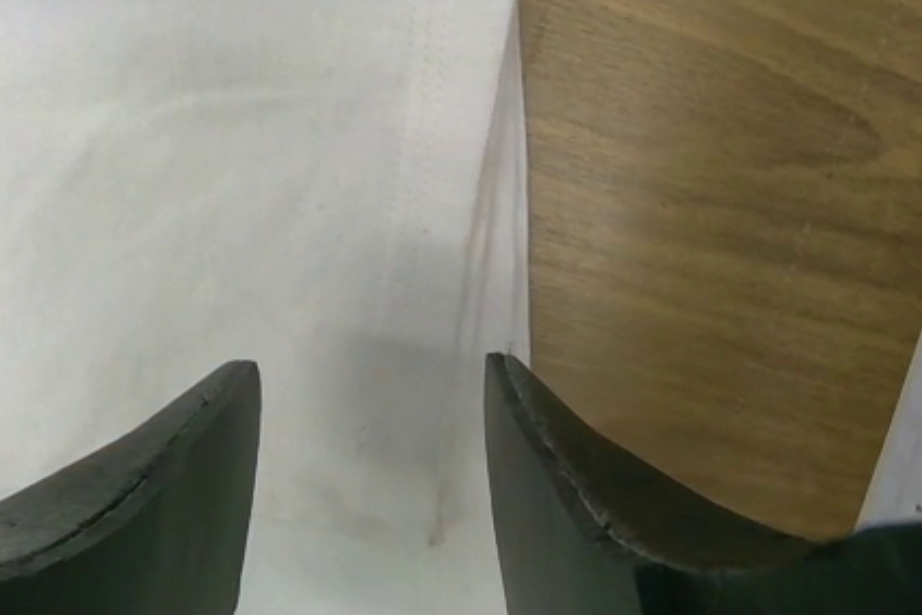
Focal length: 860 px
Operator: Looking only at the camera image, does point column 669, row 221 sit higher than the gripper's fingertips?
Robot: yes
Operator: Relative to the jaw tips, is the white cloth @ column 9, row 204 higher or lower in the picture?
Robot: higher
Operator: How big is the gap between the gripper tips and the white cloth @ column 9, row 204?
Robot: ~9.0 centimeters
